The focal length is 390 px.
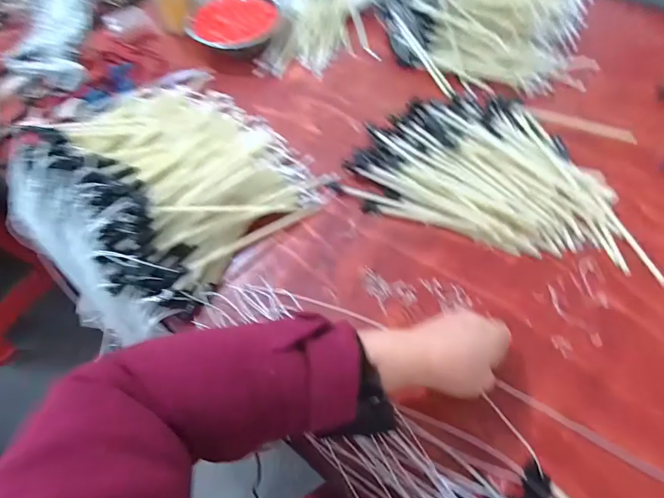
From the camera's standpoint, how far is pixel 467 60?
60.5cm

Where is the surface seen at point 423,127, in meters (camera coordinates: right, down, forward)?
(0.124, -0.166, 0.521)

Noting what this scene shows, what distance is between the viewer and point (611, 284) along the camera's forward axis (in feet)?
1.403

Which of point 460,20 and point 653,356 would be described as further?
point 460,20

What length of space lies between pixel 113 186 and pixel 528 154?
49.5 centimetres

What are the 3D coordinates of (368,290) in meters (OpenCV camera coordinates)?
(0.042, 0.047, 0.446)

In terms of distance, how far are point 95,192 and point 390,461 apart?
40.6 centimetres

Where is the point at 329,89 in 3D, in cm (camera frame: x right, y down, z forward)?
(-0.4, -25.5, 61.4)

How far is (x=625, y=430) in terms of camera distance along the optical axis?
358 millimetres

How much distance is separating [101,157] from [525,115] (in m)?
0.553

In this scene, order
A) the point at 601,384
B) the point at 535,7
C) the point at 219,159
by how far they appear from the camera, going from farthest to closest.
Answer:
the point at 535,7, the point at 219,159, the point at 601,384

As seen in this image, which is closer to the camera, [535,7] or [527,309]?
[527,309]

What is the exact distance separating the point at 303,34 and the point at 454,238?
1.513ft

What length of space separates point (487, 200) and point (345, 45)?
0.390 metres

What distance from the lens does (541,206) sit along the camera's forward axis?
1.516 ft

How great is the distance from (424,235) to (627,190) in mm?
280

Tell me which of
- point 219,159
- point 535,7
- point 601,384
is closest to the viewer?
point 601,384

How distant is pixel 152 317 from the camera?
44.0 centimetres

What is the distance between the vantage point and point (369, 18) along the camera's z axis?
0.714m

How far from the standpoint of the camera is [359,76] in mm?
622

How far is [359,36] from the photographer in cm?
67.4

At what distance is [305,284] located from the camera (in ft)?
1.489
